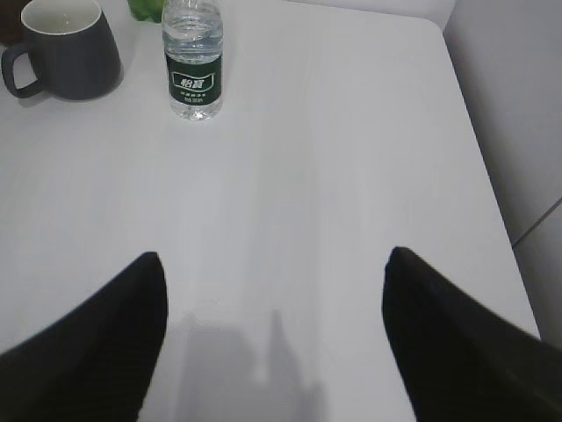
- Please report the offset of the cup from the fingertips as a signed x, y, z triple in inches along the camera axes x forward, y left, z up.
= (10.8, 7.6, 6.5)
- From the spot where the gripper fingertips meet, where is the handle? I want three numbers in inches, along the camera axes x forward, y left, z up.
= (10.7, 9.5, 6.1)
